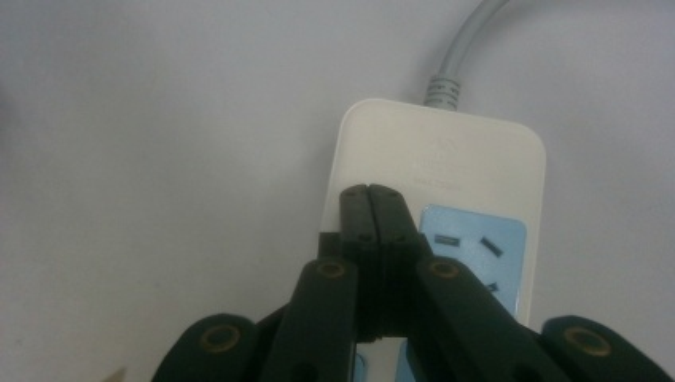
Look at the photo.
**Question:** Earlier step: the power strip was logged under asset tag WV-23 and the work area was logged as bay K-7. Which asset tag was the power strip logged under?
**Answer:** Asset tag WV-23

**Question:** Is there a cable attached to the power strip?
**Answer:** Yes, a cable is attached to the power strip.

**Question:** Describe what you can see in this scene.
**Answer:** A gripper with its fingers together is in front of a power strip with coloured socket panels. The strip lies on a plain, pale surface, and a cable runs out of its far end.

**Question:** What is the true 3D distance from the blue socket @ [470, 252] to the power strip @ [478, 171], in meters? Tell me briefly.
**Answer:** Close to 0.026 metres.

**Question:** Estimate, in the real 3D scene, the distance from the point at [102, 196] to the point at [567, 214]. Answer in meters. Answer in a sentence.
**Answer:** I get 0.188 metres.

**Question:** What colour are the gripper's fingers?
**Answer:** The gripper's fingers are black.

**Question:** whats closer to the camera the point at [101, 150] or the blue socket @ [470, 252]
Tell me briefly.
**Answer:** Going with the blue socket @ [470, 252].

